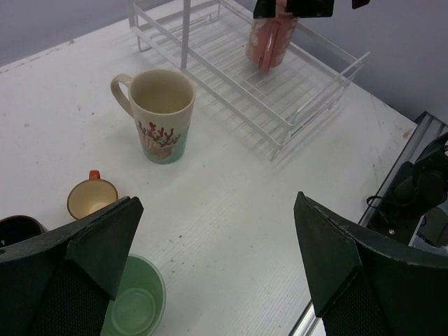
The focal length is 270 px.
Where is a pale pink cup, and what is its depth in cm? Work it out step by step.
Position in the image: (271, 33)
Opposite edges: (252, 28), (289, 42)
Span in pixels = sqrt((289 - 252)**2 + (42 - 28)**2) = 40 px
Actual span ~ 7.9 cm
Distance = focal length * actual span / span in pixels = 270 * 7.9 / 40 = 53.3 cm
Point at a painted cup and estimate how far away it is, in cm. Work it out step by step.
Position in the image: (161, 94)
Opposite edges: (143, 72), (184, 148)
Span in pixels = sqrt((184 - 143)**2 + (148 - 72)**2) = 86 px
Actual span ~ 13.2 cm
Distance = focal length * actual span / span in pixels = 270 * 13.2 / 86 = 41.4 cm
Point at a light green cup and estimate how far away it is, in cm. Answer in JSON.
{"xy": [134, 314], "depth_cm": 35.6}
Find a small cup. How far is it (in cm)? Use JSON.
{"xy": [95, 192], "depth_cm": 38.4}
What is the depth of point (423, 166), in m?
0.416
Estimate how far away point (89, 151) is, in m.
0.466
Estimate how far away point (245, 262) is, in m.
0.417
